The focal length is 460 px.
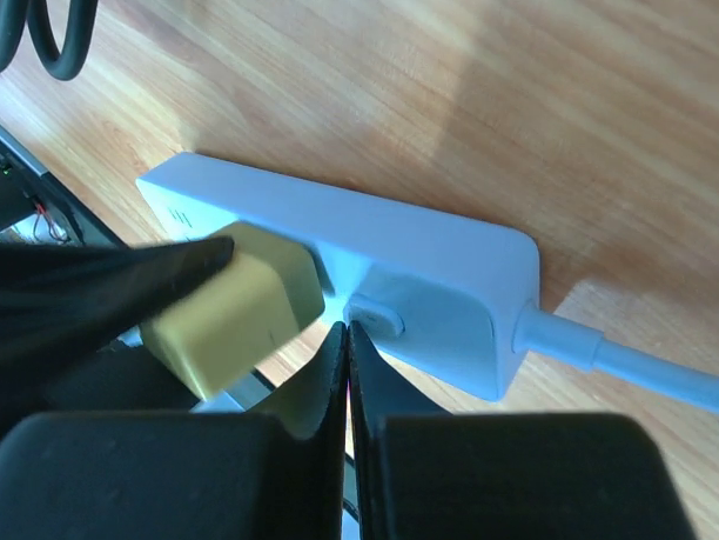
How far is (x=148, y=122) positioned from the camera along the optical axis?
0.226 metres

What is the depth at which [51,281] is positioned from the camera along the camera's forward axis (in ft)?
0.398

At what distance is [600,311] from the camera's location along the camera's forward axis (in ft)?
0.380

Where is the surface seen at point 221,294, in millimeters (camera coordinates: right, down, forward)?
(-36, 6, 117)

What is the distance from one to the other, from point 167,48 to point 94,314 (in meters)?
0.119

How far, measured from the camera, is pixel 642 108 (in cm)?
8.2

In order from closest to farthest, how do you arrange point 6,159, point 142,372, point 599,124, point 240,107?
point 599,124, point 142,372, point 240,107, point 6,159

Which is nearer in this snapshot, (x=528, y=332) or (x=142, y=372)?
(x=528, y=332)

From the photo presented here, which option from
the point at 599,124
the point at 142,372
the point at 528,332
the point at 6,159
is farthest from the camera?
the point at 6,159

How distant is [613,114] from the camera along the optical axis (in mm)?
86

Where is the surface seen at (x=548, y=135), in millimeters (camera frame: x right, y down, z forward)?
(40, -29, 97)

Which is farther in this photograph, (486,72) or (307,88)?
(307,88)

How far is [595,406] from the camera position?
0.139m

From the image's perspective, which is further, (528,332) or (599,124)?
(528,332)

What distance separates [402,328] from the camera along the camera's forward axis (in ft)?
0.413

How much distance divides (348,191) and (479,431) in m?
0.119

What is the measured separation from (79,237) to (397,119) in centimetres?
50.8

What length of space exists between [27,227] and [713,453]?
0.693 m

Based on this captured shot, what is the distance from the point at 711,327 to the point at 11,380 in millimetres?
149

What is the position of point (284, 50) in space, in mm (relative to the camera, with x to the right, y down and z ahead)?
(-22, -65, 132)

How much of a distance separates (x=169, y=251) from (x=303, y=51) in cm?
6.8

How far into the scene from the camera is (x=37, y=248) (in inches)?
4.91

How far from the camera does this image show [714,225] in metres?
0.086
